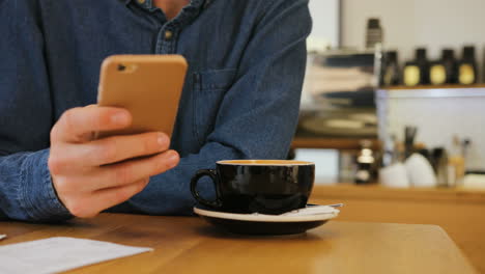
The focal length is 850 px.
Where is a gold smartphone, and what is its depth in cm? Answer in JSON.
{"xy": [143, 90], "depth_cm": 74.2}
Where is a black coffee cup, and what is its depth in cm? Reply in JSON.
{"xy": [258, 186], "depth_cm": 82.5}
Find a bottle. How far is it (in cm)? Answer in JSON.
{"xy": [365, 164], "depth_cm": 246.5}
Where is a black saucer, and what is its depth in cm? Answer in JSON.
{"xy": [264, 222], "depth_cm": 81.5}
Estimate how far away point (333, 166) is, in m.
2.864
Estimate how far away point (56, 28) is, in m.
1.217
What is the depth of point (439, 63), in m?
2.838
